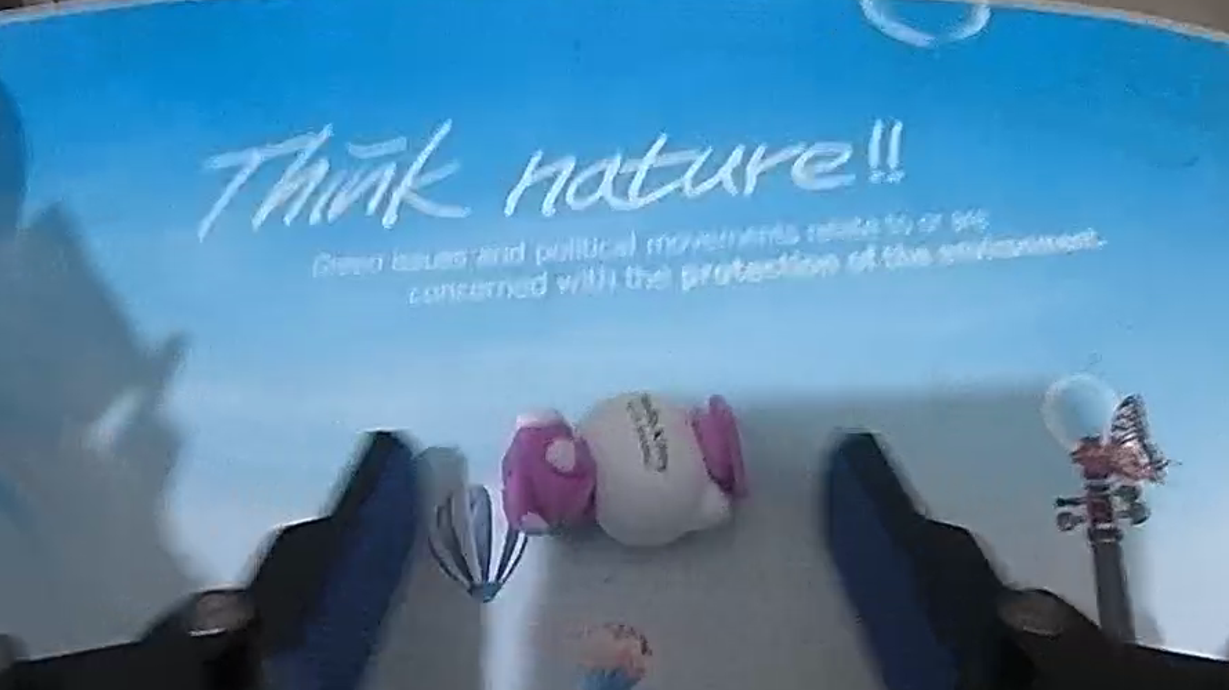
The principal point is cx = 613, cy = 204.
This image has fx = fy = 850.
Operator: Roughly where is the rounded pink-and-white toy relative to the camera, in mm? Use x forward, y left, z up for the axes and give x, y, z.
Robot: [113, -3, -35]
